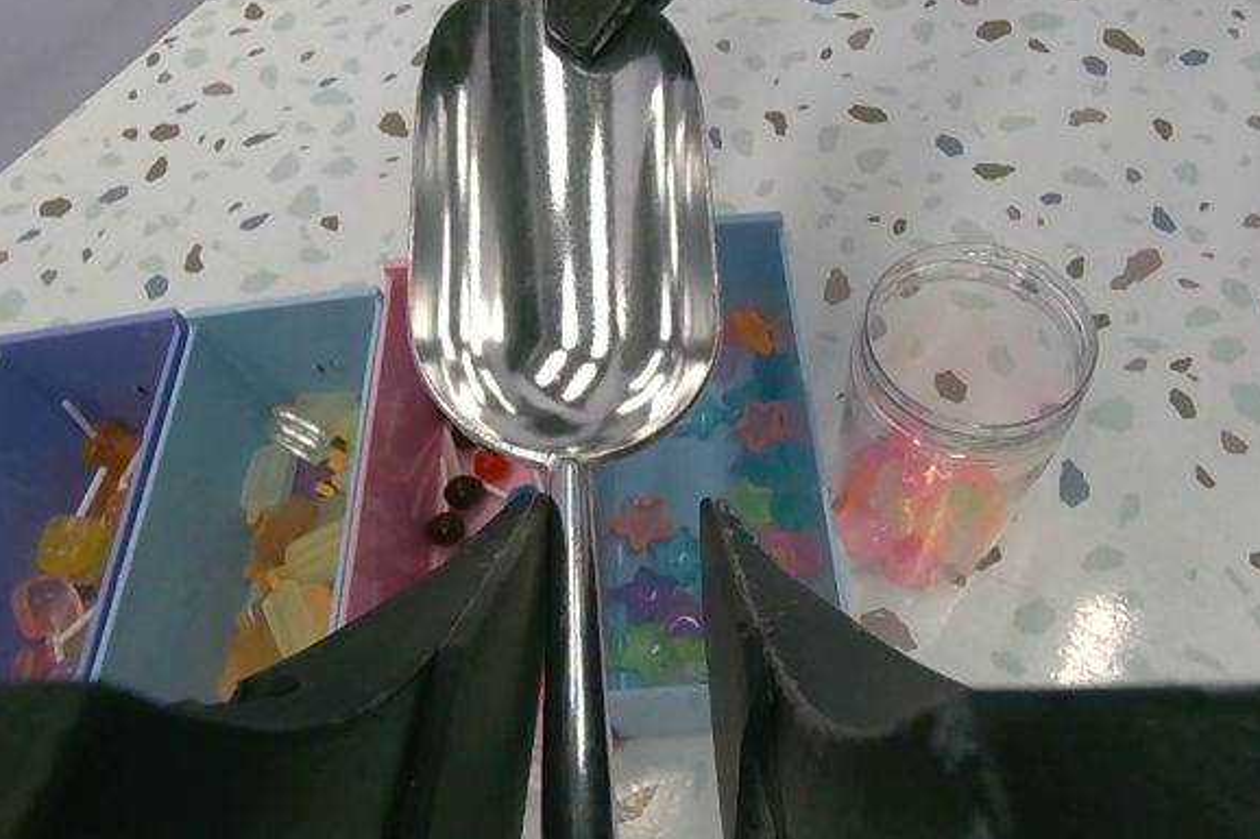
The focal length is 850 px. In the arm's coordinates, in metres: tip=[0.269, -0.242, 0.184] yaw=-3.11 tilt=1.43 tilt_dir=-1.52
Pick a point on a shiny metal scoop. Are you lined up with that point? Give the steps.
Shiny metal scoop: pixel (563, 247)
Spot straight below the gripper: (693, 693)
Gap right in the picture ≈ -0.012 m
Gap up in the picture ≈ 0.054 m
Picture right, in the arm's axes = (cos(yaw), sin(yaw)) = (cos(-3.11), sin(-3.11)) = (-1.000, -0.032)
Picture up, in the arm's axes = (-sin(yaw), cos(yaw)) = (0.032, -1.000)
Move = gap right × picture right + gap up × picture up = -0.012 × (-1.000, -0.032) + 0.054 × (0.032, -1.000) = (0.014, -0.054) m
Target = tip + move = (0.269, -0.242) + (0.014, -0.054) = (0.283, -0.296) m
Length of the move = √(0.014² + (-0.054)²) = 0.056 m
Lined up (within 0.02 m)? 0.056 ≥ 0.02, so no
